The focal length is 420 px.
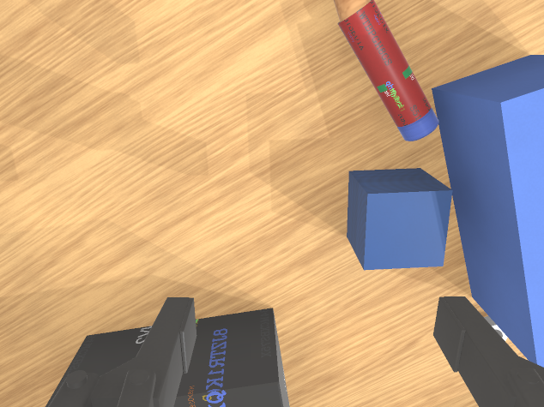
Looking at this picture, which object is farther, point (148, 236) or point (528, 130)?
point (148, 236)

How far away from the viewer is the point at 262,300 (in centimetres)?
23.2

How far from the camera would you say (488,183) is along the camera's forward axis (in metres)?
0.170

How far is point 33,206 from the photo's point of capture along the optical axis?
208 mm

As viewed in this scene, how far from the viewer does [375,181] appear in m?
0.191

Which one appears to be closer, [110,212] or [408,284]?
[110,212]

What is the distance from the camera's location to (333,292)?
23.2cm

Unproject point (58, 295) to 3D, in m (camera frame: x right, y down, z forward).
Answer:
(-0.114, 0.049, 0.225)

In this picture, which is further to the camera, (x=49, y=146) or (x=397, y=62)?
(x=49, y=146)

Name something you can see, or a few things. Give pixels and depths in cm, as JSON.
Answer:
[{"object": "marker", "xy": [386, 67], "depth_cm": 17.6}, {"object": "block", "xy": [502, 192], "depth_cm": 16.1}, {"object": "cube", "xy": [397, 218], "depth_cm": 17.9}]

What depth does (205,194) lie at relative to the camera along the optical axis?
209 mm

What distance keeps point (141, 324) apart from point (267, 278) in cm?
7.5

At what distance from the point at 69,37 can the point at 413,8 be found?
0.150 metres

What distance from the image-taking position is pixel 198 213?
213 mm

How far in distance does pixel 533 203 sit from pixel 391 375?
145mm

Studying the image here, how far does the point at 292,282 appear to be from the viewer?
0.750 ft

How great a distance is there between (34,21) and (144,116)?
5.9cm

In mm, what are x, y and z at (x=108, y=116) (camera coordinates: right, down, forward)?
(-76, -40, 194)
